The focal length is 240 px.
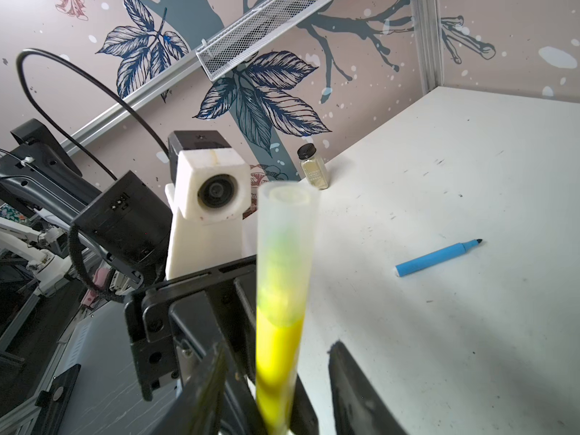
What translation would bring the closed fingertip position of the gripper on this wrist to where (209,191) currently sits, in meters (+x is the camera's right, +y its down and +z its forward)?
(-0.034, -0.061, 0.022)

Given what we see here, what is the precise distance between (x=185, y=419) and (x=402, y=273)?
37.0 cm

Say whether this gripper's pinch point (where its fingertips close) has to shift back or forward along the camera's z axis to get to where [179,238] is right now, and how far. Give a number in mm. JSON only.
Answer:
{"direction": "forward", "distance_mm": 40}

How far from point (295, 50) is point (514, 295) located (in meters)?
0.604

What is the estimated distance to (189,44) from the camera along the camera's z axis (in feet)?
1.712

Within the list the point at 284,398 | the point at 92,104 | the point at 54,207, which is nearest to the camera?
the point at 284,398

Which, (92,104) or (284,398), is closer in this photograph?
(284,398)

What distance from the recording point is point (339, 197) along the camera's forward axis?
22.29 inches

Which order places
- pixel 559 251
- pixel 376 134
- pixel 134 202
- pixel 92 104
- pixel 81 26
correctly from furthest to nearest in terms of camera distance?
pixel 376 134, pixel 92 104, pixel 81 26, pixel 559 251, pixel 134 202

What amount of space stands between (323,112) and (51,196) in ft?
2.005

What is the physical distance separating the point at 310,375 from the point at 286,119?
1.830ft

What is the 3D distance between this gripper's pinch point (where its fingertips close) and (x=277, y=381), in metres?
0.014

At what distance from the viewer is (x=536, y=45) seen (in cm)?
48.9

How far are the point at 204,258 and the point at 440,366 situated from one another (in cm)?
29.8

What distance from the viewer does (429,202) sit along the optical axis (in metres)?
0.448

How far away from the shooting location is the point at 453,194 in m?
0.436

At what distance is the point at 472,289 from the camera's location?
32.9 centimetres

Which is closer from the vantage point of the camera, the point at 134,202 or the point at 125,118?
the point at 134,202

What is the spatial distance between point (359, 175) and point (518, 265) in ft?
1.070

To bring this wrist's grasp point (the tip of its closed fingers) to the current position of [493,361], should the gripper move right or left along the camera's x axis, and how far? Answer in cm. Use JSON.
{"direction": "right", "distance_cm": 22.3}

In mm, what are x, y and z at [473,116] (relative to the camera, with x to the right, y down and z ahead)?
(392, -204, 540)

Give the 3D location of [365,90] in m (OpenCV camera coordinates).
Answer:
(0.211, -0.336, 0.694)

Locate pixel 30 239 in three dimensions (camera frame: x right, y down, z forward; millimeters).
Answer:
(-1070, 85, 955)

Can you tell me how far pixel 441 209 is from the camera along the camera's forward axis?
0.426 metres

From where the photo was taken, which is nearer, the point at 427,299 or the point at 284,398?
the point at 284,398

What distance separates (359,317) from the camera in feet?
1.209

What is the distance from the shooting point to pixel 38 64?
17.98 inches
